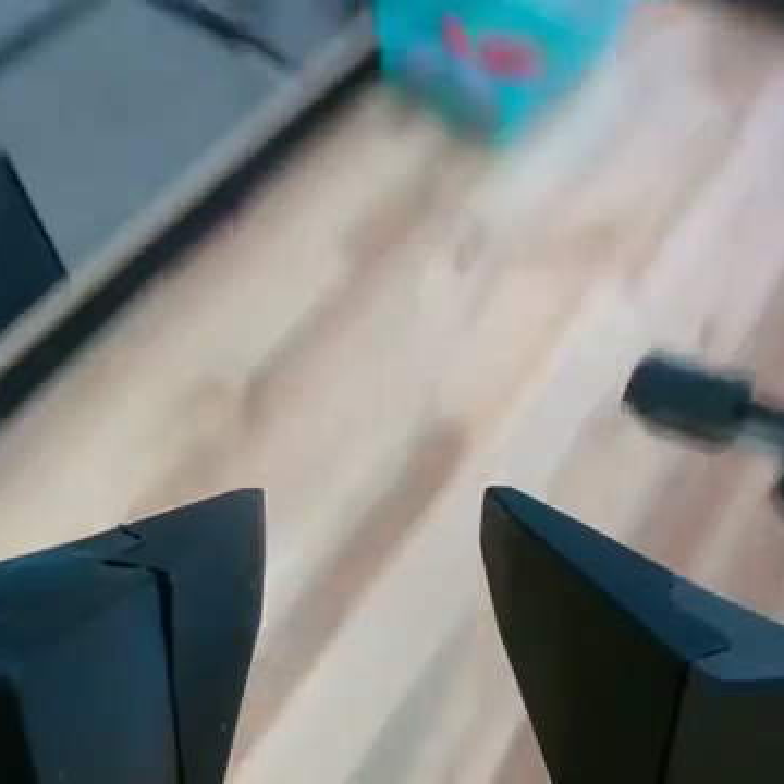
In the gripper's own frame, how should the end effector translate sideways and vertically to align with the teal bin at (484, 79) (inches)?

4.2 in right, 3.8 in up

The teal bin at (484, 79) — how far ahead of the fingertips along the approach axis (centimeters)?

42.2 cm

